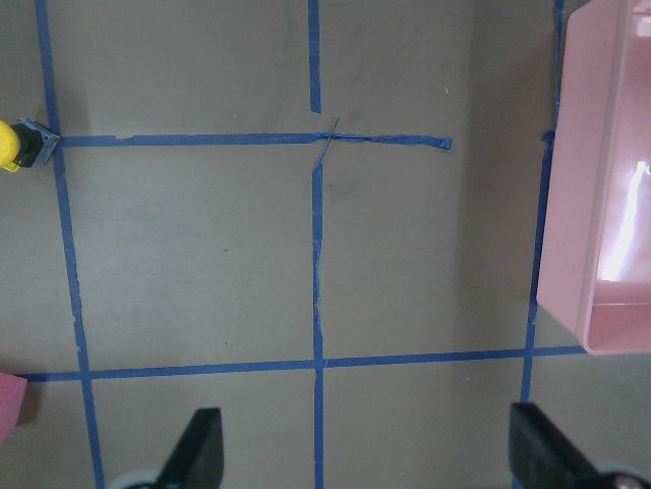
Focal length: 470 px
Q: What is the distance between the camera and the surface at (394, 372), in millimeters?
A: 518 millimeters
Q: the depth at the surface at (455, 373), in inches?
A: 21 inches
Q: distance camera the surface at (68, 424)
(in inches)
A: 20 inches
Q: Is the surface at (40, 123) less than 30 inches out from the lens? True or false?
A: True
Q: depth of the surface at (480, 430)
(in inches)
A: 21 inches
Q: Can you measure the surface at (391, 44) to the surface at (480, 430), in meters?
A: 0.43 meters
